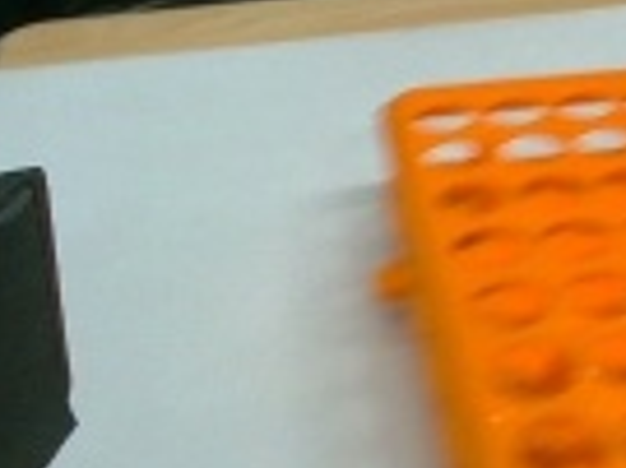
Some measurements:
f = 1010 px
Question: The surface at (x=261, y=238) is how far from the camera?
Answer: 34.4 centimetres.

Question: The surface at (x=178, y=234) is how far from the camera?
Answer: 35.0 centimetres.

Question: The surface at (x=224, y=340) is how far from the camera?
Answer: 30.5 centimetres.

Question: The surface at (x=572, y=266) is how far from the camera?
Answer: 24.2 centimetres.

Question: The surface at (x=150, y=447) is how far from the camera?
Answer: 27.5 centimetres.

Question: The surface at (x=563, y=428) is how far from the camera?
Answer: 20.3 centimetres.

